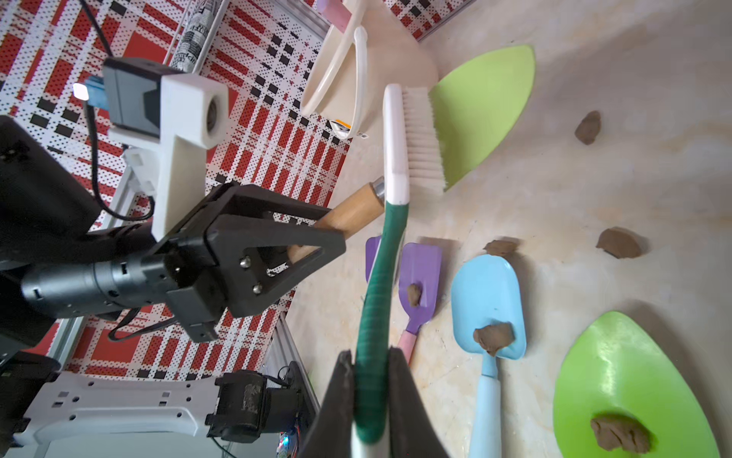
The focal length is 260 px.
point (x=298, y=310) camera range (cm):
66
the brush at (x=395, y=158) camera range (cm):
12
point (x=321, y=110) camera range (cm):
40
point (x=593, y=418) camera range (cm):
16
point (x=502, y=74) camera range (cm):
15
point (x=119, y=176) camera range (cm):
54
